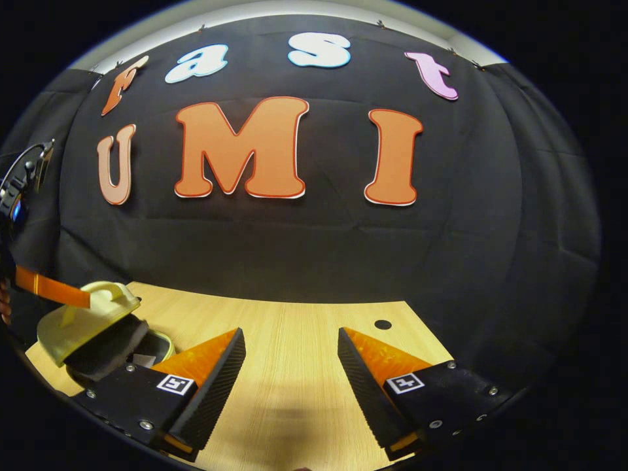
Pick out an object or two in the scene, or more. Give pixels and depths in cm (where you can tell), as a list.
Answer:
- wooden table [292,320]: 52.1 cm
- lid [86,318]

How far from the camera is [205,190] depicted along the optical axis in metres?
0.450

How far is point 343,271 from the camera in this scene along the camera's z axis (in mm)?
564

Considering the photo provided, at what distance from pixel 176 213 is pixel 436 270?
787 mm

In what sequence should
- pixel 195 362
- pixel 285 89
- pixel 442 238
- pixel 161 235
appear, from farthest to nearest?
pixel 442 238
pixel 161 235
pixel 285 89
pixel 195 362

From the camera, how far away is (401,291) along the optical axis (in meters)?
0.604

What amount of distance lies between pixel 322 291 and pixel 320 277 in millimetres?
59

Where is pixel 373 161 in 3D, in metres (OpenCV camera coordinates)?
(0.144, -0.198, 0.456)

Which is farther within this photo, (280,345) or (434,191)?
(434,191)

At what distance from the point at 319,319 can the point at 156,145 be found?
71.2 centimetres

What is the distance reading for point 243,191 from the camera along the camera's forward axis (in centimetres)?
46.1

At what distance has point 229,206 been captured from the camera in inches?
18.61

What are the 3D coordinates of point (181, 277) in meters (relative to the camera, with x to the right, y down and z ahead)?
(-0.410, 0.147, 0.549)

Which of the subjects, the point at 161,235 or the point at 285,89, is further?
the point at 161,235

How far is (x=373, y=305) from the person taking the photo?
24.51 inches

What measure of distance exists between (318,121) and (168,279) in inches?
26.92

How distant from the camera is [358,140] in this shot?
0.437m

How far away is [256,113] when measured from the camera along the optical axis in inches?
15.58
